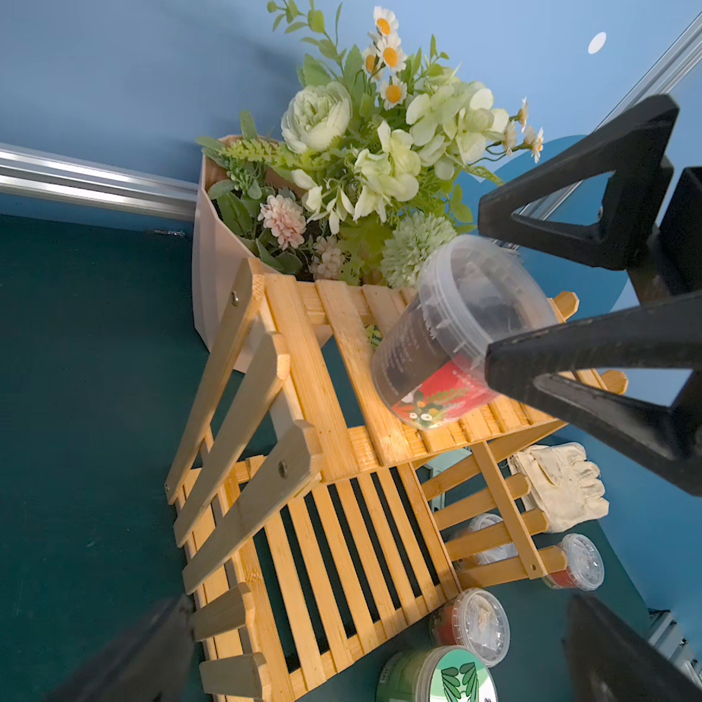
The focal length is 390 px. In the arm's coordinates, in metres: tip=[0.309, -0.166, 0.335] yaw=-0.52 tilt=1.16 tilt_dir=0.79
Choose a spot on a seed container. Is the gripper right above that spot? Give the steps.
Seed container: pixel (457, 327)
Spot straight below the gripper: (179, 660)
Error right in the picture ≈ 0.023 m
Error up in the picture ≈ 0.080 m
Picture right, in the arm's axes = (cos(yaw), sin(yaw)) = (cos(-0.52), sin(-0.52)) = (0.868, -0.497)
Picture up, in the arm's axes = (-sin(yaw), cos(yaw)) = (0.497, 0.868)
Move = error right × picture right + error up × picture up = 0.023 × (0.868, -0.497) + 0.080 × (0.497, 0.868) = (0.060, 0.058) m
Goal = tip + move = (0.309, -0.166) + (0.060, 0.058) = (0.369, -0.108) m
Distance to move = √(0.060² + 0.058²) = 0.083 m
Lined up (within 0.02 m)? 0.083 ≥ 0.02, so no
